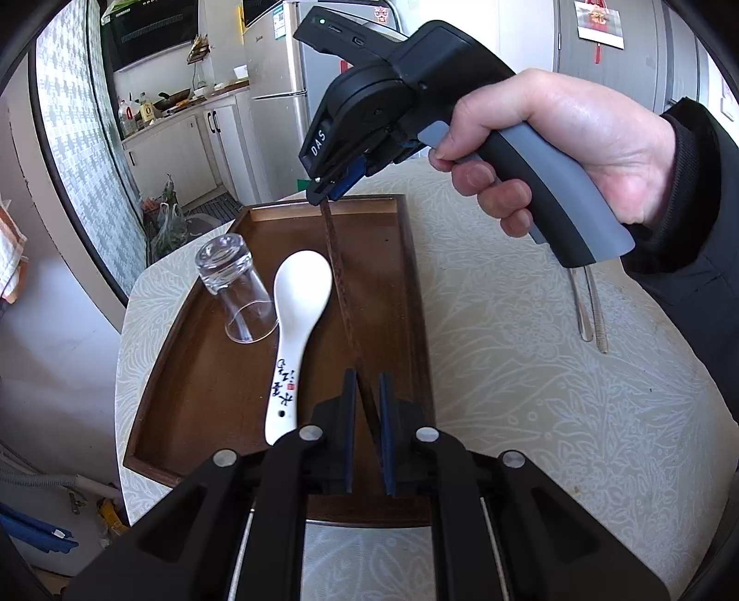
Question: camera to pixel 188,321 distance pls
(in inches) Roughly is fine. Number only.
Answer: 7

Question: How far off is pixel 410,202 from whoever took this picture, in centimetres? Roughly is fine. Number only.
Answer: 32

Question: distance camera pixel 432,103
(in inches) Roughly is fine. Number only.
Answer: 4

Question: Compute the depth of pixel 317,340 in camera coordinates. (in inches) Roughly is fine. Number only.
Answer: 7

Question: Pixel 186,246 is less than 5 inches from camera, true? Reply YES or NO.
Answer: NO

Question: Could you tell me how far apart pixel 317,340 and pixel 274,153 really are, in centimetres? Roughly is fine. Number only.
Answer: 98

